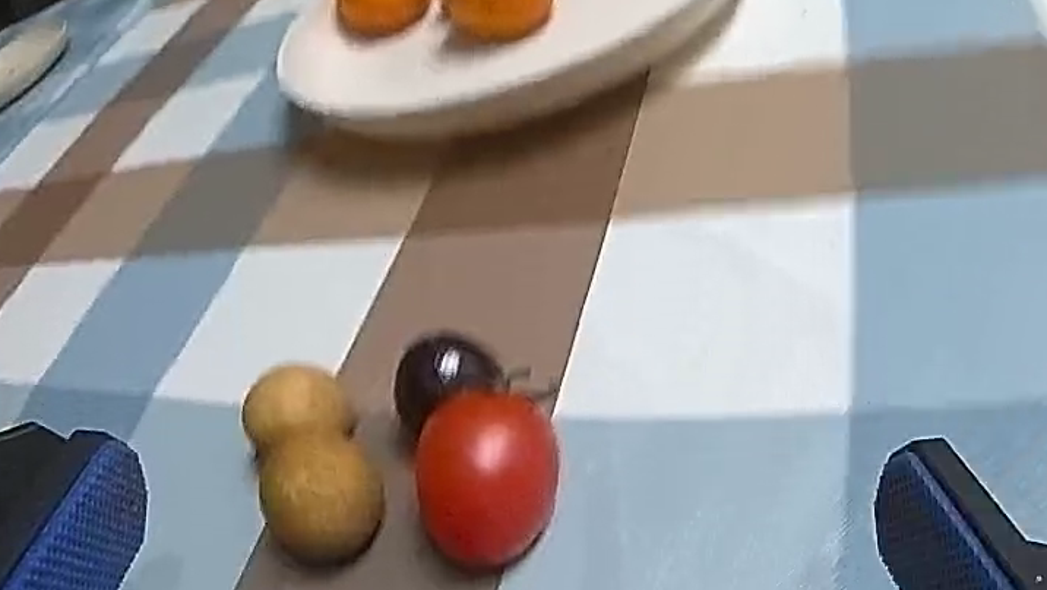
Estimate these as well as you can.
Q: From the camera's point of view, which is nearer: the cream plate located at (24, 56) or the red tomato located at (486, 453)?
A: Should be the red tomato.
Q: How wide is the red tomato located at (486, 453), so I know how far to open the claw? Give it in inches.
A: About 1.1 inches, judging by the image.
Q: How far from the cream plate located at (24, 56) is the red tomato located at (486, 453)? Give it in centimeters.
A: It's about 103.7 centimeters.
